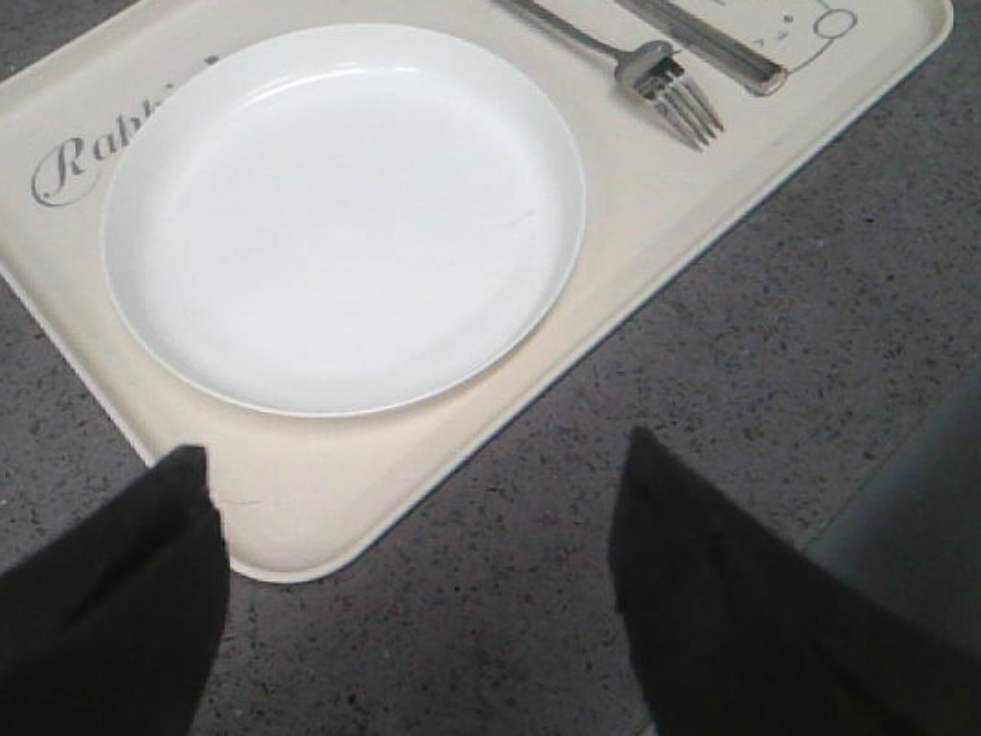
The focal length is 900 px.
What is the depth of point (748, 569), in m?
0.084
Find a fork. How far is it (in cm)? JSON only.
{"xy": [648, 74], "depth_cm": 37.7}
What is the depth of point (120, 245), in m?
0.344
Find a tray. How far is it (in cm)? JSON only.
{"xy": [308, 492], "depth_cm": 30.3}
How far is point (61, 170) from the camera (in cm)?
38.4
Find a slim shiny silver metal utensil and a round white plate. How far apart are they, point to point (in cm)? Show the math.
Slim shiny silver metal utensil: at (722, 50), depth: about 39.0 cm
Round white plate: at (345, 218), depth: about 35.9 cm
Gap in the image plane: about 17.6 cm
Depth gap = 39.0 - 35.9 = 3.1 cm
Straight-line distance = sqrt(gap in the image plane^2 + depth gap^2) = sqrt(17.6^2 + 3.1^2) = 17.9 cm
